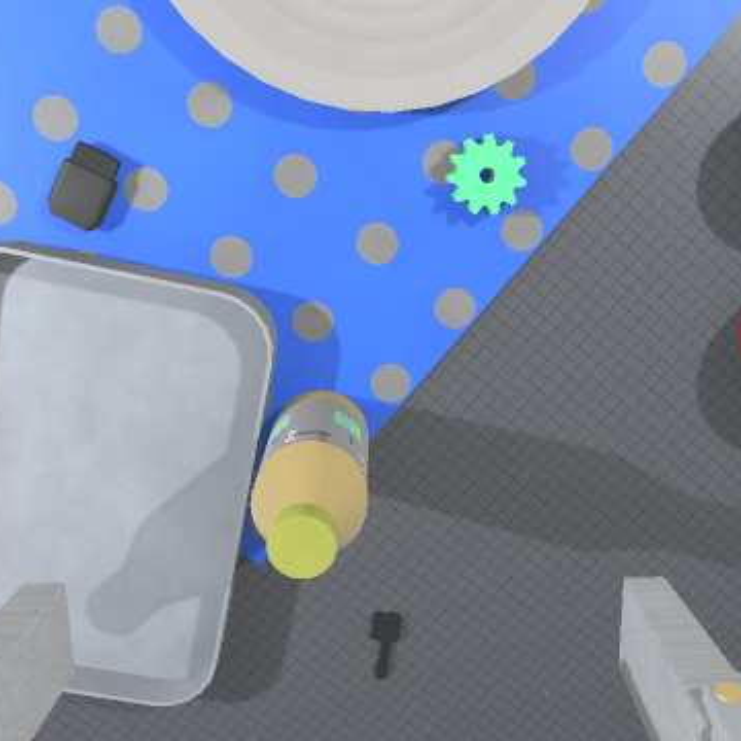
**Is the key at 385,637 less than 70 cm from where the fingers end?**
Yep

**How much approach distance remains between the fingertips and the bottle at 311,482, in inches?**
~9 in

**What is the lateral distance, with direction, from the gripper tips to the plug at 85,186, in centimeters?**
16 cm left

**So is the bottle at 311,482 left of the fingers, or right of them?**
Left

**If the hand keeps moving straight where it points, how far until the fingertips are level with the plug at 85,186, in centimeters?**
~31 cm

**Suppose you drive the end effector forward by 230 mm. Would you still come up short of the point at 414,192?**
Yep

